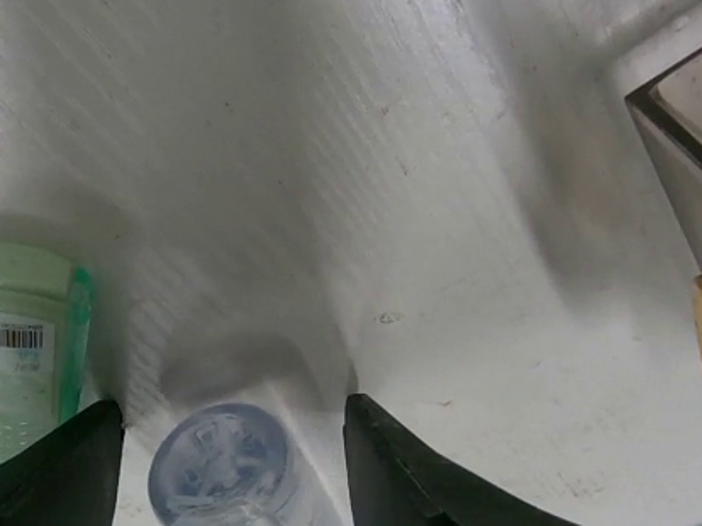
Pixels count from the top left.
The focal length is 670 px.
[INFO] the green bottle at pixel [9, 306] lateral offset relative to the gripper: Left: 3.6 centimeters
